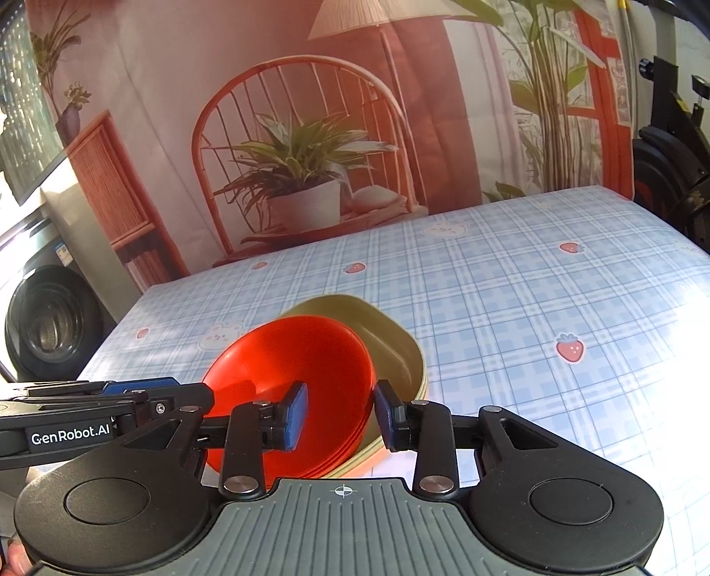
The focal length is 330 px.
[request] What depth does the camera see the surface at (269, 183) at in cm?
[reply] ~59 cm
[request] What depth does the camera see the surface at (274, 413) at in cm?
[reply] ~10 cm
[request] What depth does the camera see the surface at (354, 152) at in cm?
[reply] ~55 cm
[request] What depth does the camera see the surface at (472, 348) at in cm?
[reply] ~26 cm
